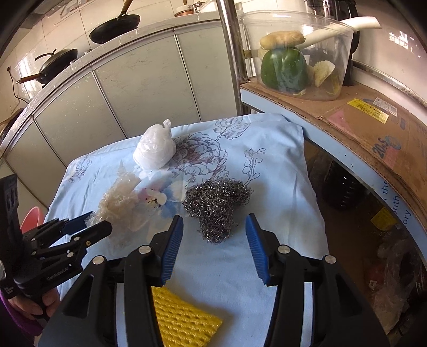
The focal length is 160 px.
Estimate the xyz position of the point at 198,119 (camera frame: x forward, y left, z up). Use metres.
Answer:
(0.858, 0.087, 0.314)

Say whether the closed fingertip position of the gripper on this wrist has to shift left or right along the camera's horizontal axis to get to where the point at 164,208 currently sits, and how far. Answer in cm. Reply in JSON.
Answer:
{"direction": "left", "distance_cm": 6.3}

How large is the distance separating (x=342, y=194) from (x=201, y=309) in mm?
566

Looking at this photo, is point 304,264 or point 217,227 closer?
point 304,264

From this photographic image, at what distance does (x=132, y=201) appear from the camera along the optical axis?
18.6 cm

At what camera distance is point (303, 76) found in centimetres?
21.6

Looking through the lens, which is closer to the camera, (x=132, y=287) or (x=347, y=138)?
(x=132, y=287)

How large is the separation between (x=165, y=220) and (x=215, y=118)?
821 mm

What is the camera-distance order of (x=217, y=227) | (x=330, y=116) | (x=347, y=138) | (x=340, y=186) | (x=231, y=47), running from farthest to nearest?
(x=340, y=186) → (x=231, y=47) → (x=330, y=116) → (x=347, y=138) → (x=217, y=227)

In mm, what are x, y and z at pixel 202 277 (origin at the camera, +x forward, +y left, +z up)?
(131, 11, -94)

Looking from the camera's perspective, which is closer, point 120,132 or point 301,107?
point 301,107

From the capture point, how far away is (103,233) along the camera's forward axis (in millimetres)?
146

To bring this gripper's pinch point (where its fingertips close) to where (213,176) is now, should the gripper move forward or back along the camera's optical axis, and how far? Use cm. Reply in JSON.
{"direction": "forward", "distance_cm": 8.3}

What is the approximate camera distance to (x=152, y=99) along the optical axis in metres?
0.677

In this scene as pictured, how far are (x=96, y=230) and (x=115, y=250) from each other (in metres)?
0.042

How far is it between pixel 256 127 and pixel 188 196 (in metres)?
0.144

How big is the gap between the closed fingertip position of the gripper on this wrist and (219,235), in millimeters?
13

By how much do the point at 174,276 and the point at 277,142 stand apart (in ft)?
0.681

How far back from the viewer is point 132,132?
28.63 inches

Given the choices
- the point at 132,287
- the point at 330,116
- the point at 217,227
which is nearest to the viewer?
the point at 132,287

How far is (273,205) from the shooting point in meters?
0.161

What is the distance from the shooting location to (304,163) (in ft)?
0.634

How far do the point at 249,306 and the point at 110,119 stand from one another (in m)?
0.828

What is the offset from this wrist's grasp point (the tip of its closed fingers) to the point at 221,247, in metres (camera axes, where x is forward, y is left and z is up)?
(0.019, -0.006, -0.032)

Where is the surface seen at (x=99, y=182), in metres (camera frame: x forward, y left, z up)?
(0.254, 0.215, -0.012)

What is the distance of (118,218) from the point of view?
0.562 feet

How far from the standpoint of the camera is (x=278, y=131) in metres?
0.218
